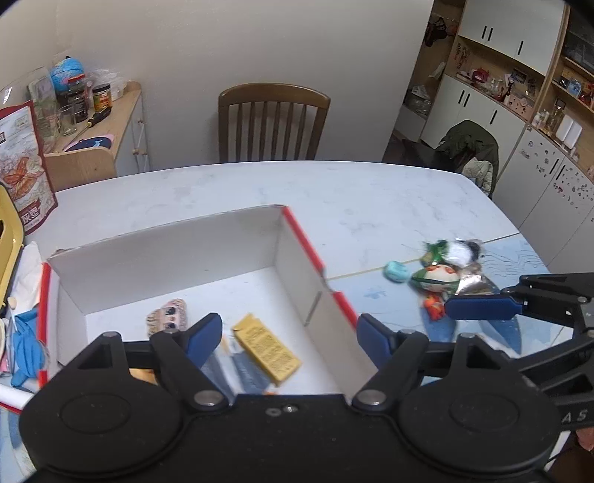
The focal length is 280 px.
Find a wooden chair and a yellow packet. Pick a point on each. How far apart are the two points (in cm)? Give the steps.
Wooden chair: pixel (273, 123), depth ≈ 107.2 cm
Yellow packet: pixel (267, 347), depth ≈ 27.2 cm
Gap in the image plane ≈ 64.5 cm
Depth gap = 107.2 - 27.2 = 80.0 cm
Distance = √(gap in the image plane² + depth gap²) = √(64.5² + 80.0²) = 102.8 cm
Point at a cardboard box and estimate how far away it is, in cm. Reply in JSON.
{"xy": [300, 237], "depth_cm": 28.4}
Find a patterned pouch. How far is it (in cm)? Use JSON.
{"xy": [169, 312], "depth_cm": 27.4}
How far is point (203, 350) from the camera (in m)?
0.114
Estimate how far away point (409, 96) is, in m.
2.499
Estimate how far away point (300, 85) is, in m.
1.046
